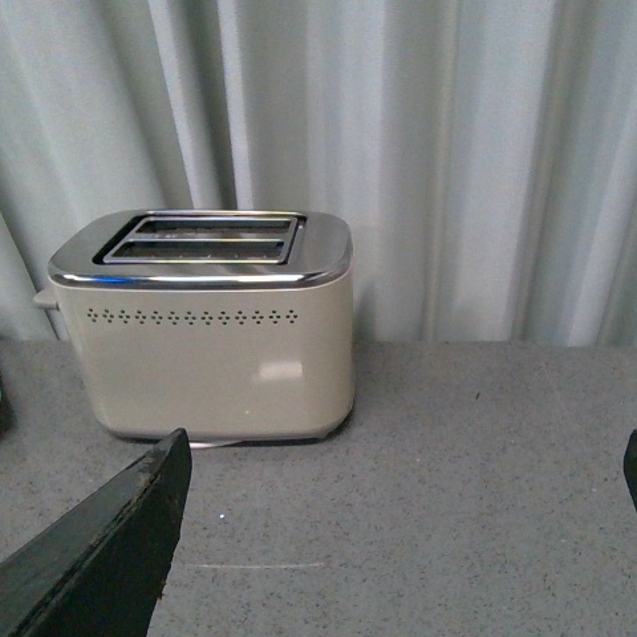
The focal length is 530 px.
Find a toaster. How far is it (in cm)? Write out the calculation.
Position in the image: (210, 317)
Edge pixels: (67, 326), (351, 326)
Size in the image = 351 - 67 = 284 px
True size ≈ 23.4 cm
Distance = focal length * true size / size in the image = 530 * 23.4 / 284 = 43.7 cm
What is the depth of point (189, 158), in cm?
55.5
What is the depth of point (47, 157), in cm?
57.1
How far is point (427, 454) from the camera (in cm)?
48.8
